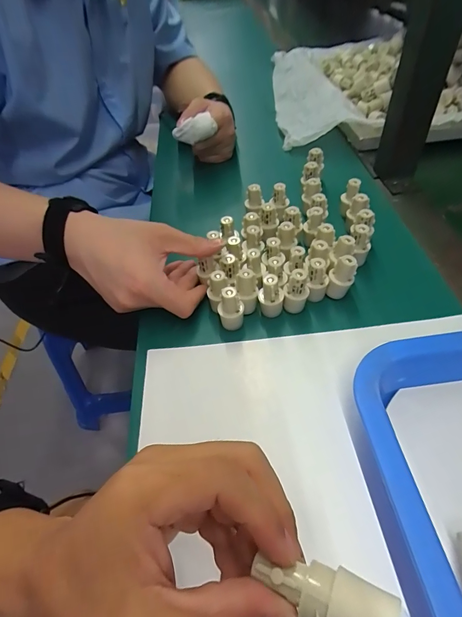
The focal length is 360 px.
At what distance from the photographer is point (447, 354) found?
0.268 metres

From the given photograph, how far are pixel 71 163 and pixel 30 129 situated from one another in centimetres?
7.2

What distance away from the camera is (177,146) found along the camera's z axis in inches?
22.47

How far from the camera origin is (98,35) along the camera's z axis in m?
0.523

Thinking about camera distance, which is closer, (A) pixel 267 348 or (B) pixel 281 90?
(A) pixel 267 348

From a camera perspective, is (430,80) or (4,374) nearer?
(430,80)

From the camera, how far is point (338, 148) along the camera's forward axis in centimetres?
51.7

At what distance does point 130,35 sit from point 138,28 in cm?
3.4

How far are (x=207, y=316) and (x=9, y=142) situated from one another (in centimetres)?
41.3

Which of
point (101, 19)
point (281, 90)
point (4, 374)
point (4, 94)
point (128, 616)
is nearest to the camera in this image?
point (128, 616)

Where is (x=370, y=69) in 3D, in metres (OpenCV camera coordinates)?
(0.243, -0.416, 0.633)

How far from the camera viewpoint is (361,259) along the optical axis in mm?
374

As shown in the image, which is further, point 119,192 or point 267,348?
point 119,192

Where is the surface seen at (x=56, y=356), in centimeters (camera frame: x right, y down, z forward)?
(-43.8, 11.9, 91.0)

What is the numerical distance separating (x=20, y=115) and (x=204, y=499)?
54.8 centimetres

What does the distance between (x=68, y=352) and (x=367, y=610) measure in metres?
0.909

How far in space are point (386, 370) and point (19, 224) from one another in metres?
0.338

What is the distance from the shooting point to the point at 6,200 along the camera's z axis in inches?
13.42

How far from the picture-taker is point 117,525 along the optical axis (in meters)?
0.140

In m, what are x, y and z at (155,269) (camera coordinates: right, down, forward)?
(-0.066, -0.034, 0.317)

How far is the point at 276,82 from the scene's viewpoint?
671 mm

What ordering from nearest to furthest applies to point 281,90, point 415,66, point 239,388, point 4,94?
point 239,388, point 415,66, point 4,94, point 281,90

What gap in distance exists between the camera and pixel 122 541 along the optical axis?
139 millimetres
